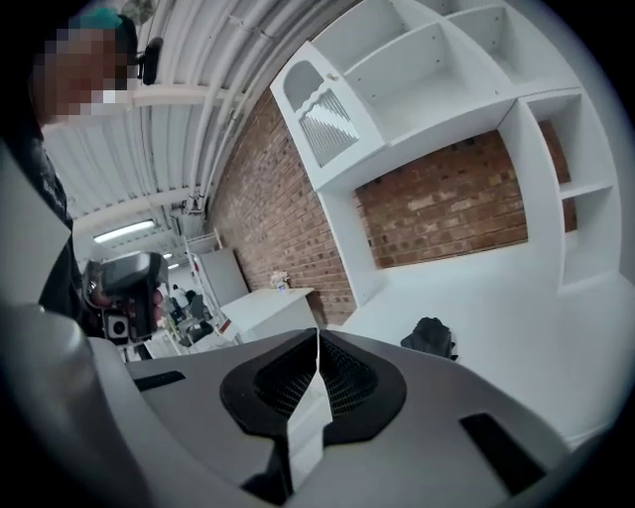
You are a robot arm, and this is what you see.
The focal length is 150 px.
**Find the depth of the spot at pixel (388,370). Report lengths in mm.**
56 mm

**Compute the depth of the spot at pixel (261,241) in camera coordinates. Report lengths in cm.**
157 cm

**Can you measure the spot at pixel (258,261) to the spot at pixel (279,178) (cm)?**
105 cm

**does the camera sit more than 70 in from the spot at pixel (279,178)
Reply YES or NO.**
NO

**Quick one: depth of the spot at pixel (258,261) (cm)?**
177 cm

